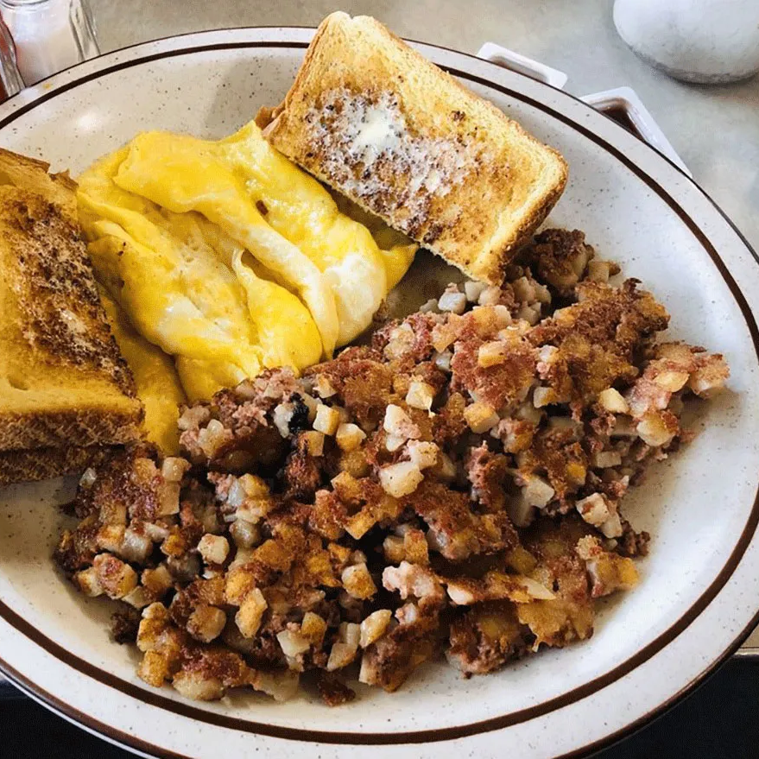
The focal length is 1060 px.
### Tell me the distance from the camera to the toast slice located at 22,307. Measure in inches.
Approximately 13.0 in.

### I need the width of the scrambled egg located at 230,259. Measure in inches.
The scrambled egg located at 230,259: about 4.3 in.

